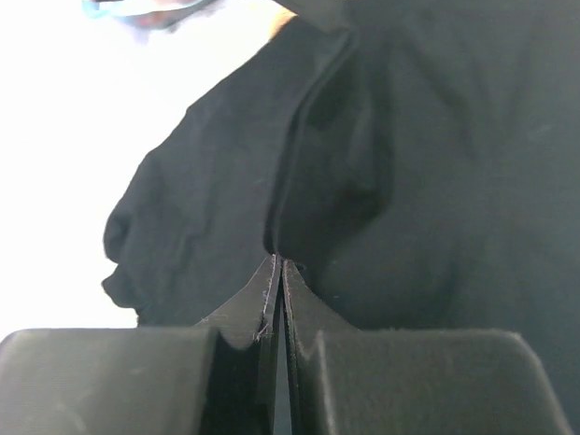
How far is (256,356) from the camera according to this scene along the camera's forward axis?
0.144 feet

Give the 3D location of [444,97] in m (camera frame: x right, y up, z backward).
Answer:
(0.095, 0.074, -0.227)

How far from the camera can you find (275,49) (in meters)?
0.33

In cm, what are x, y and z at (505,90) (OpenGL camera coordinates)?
(12.1, 7.1, -20.6)

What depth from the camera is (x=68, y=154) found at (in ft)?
1.34

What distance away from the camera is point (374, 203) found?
23.7cm

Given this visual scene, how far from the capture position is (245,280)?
289 mm

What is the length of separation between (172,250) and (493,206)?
26.0cm

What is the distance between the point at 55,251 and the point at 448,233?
15.54 inches

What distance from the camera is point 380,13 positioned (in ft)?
0.86

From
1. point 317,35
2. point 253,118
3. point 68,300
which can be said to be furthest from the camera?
point 68,300

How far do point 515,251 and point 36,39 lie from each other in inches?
19.25

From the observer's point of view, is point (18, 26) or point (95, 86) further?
point (95, 86)

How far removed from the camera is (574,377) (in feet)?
0.52

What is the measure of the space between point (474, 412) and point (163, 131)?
0.44 meters

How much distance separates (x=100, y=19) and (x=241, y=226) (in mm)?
335

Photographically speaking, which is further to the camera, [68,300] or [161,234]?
[68,300]

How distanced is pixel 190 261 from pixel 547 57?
28.7 cm

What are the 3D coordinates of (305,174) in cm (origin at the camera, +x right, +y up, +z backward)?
(1.1, 3.0, -25.9)

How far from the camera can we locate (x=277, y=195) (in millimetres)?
280

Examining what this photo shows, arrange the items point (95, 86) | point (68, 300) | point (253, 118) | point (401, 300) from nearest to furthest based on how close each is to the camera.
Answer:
point (401, 300) → point (253, 118) → point (68, 300) → point (95, 86)

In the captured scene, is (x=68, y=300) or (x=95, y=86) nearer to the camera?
(x=68, y=300)

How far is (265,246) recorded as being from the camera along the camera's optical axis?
28.4 cm
